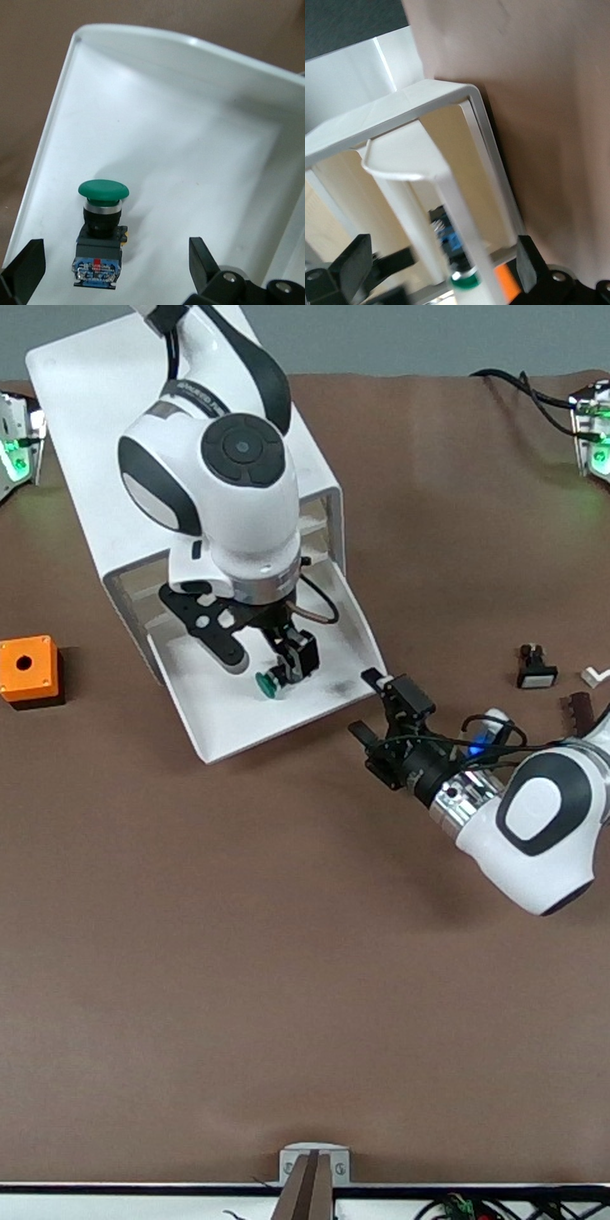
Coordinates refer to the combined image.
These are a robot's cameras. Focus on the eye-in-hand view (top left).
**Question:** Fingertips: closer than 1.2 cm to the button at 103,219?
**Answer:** nope

